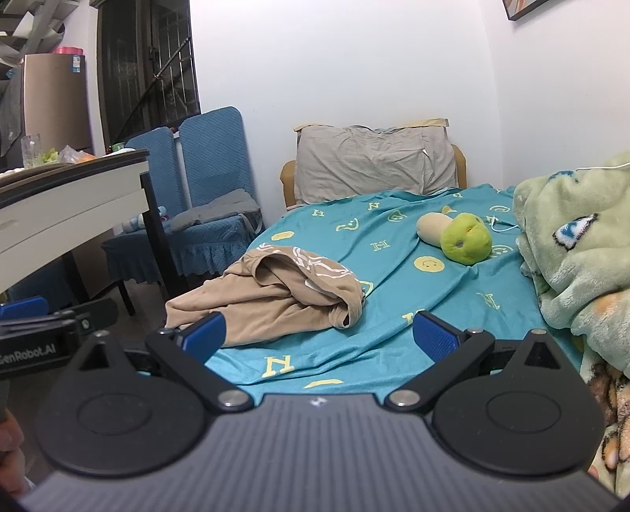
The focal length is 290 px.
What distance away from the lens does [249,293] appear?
43.6 centimetres

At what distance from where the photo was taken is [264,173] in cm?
133.3

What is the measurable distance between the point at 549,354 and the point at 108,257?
155.9cm

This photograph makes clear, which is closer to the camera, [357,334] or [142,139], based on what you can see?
[357,334]

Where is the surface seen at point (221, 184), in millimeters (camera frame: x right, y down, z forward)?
(-492, -327, 1359)

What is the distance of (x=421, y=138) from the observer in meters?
1.111

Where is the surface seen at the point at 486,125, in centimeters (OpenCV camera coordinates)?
(75.8, -57.8, 110.3)

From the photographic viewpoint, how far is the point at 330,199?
1.136 meters

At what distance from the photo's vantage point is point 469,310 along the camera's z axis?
40.0cm

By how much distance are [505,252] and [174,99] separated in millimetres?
1646

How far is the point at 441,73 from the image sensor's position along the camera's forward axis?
106.4 cm

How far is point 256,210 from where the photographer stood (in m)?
1.202

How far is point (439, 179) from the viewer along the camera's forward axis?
1.103 metres

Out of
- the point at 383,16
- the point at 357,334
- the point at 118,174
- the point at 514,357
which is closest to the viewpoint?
the point at 514,357

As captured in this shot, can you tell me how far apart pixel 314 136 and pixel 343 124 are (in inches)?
6.32

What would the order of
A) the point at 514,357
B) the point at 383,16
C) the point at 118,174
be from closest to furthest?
the point at 514,357 → the point at 118,174 → the point at 383,16

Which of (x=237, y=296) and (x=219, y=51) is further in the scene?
(x=219, y=51)

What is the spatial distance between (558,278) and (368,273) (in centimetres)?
33.8

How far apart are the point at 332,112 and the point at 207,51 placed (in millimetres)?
717

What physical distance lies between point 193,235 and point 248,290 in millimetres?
782

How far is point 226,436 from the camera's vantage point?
0.045m

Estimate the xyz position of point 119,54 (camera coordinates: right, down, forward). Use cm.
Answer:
(-125.0, -121.7, 117.8)
